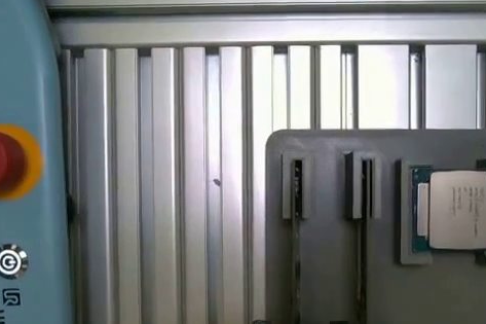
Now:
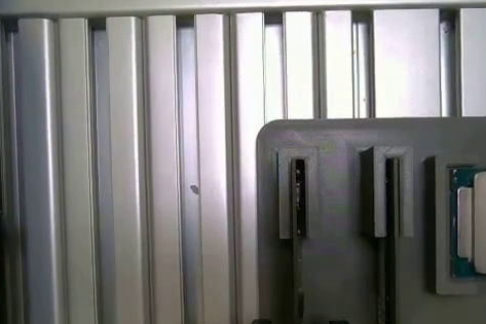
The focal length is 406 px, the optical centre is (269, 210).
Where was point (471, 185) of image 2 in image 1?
[428, 181]
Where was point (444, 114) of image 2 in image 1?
[411, 125]
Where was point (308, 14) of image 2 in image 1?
[308, 48]
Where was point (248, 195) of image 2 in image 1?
[258, 189]
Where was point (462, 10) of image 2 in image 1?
[427, 46]
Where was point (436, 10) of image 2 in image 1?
[406, 46]
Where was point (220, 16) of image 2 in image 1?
[239, 48]
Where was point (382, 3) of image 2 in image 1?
[365, 40]
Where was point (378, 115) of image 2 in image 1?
[360, 126]
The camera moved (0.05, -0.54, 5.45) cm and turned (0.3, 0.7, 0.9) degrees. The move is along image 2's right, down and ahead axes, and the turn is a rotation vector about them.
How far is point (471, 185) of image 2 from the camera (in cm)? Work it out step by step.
Match in image 1: (428, 181)
Lens distortion: small
Without the rotation = (428, 181) rotated by (-0.3, -0.7, -0.9) degrees = (422, 181)
Shift in x = 422 - 471 = -49 px
Pixels from centre = 422 - 269 = 153 px
Depth = (focal length * move right - pixels from centre * move ahead) / shift = (406 * 0.05 - 153 * 5.45) / (-49) = (20.3 - 833.85) / (-49) = -813.55 / (-49) = 16.6 cm
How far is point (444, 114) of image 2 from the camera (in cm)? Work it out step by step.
Match in image 1: (411, 125)
Lens distortion: small
Without the rotation = (411, 125) rotated by (-0.3, -0.7, -0.9) degrees = (404, 125)
Shift in x = 404 - 444 = -40 px
Pixels from centre = 404 - 269 = 135 px
Depth = (focal length * move right - pixels from centre * move ahead) / shift = (406 * 0.05 - 135 * 5.45) / (-40) = (20.3 - 735.75) / (-40) = -715.45 / (-40) = 17.9 cm
